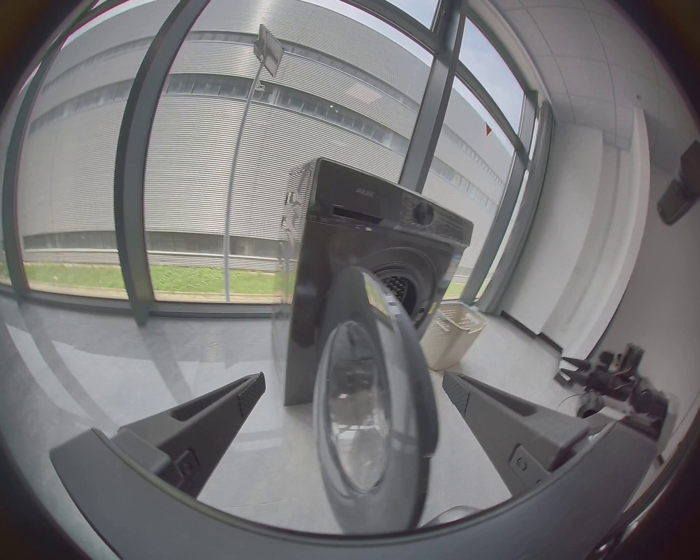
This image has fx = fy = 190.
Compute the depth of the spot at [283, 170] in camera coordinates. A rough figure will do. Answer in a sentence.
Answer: The depth of the spot at [283, 170] is 0.8 m.
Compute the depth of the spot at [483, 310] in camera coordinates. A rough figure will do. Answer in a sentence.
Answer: The depth of the spot at [483, 310] is 2.1 m.
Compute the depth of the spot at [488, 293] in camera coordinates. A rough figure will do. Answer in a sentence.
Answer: The depth of the spot at [488, 293] is 2.0 m.
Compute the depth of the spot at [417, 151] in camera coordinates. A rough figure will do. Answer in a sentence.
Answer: The depth of the spot at [417, 151] is 1.0 m.
